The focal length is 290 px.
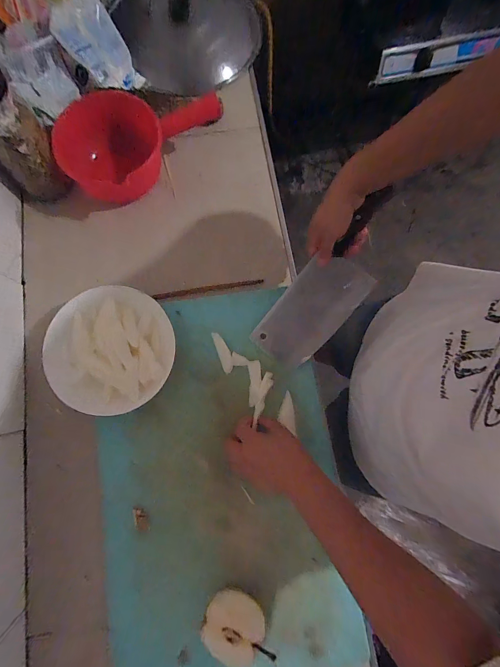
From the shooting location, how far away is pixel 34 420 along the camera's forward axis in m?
0.435

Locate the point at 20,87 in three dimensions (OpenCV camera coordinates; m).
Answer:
(-0.401, -0.427, 0.458)

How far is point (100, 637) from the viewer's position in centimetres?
40.3

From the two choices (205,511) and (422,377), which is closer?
(422,377)

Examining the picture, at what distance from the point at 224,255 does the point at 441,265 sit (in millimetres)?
367

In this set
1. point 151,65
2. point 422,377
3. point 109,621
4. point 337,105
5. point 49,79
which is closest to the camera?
point 422,377

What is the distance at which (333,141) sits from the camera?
4.547 ft

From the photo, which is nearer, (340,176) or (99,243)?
(340,176)

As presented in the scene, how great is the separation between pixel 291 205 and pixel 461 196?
3.169 feet

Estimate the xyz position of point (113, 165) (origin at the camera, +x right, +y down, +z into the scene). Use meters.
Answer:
(-0.252, -0.308, 0.502)

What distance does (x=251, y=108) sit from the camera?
55.6 cm

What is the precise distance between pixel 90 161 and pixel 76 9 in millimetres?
244

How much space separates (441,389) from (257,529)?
1.042 feet

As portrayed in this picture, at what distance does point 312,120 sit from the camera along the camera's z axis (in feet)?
4.136

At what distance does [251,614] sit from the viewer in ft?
1.300

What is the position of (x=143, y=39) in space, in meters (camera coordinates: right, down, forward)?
(-0.262, -0.710, 0.663)

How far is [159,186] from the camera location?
52.4cm

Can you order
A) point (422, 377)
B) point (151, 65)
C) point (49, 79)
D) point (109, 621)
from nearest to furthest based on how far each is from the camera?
1. point (422, 377)
2. point (109, 621)
3. point (49, 79)
4. point (151, 65)

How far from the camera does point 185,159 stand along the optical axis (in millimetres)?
535

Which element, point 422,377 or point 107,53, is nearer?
point 422,377

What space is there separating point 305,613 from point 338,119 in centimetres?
160.5

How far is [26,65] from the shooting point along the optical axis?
17.83 inches

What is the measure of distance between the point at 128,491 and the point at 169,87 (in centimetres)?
96.8
